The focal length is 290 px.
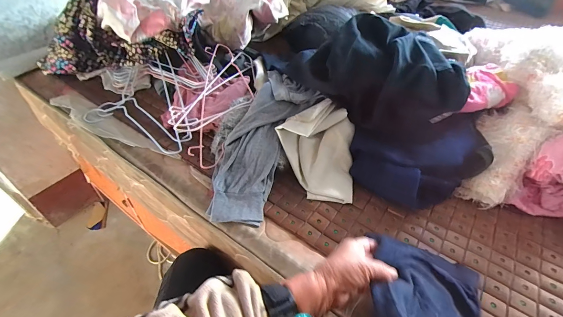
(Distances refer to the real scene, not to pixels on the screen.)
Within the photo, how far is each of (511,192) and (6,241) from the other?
159.9 cm

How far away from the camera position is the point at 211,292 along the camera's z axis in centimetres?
31.5

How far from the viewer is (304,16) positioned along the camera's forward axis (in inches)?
39.10

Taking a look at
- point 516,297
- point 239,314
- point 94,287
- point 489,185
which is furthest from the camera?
point 94,287

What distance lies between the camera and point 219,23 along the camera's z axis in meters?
0.858

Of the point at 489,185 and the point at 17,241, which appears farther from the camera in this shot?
the point at 17,241

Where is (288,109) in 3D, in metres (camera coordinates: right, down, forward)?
(0.017, -0.114, 0.687)

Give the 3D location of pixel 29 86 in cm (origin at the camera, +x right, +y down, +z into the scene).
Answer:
(-71.6, -20.4, 83.4)

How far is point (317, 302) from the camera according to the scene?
1.149ft

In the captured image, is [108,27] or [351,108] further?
[108,27]

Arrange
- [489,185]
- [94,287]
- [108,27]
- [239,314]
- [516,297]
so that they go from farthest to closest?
[94,287] → [108,27] → [489,185] → [516,297] → [239,314]

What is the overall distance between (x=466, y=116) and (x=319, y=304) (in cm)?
54.6

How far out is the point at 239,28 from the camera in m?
0.829

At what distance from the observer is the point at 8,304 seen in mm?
941

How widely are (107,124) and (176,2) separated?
0.376m

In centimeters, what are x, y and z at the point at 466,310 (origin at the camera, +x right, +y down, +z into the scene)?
(26.5, 21.8, 41.1)

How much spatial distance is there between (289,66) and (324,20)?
0.294m

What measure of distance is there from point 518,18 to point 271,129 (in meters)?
1.497

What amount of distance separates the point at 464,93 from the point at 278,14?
0.708m

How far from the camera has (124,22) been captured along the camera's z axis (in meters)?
0.751

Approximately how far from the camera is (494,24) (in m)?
1.342

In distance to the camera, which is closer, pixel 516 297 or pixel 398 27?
pixel 516 297

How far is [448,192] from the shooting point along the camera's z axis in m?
0.592
